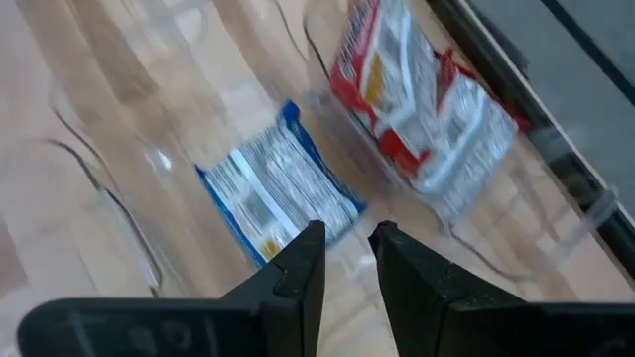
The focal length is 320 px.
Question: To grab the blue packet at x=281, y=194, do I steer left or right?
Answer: left

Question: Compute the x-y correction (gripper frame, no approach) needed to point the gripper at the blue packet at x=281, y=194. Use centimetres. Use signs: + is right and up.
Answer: [-4.6, -4.9]

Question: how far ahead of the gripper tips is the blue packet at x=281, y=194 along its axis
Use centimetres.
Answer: 15.1

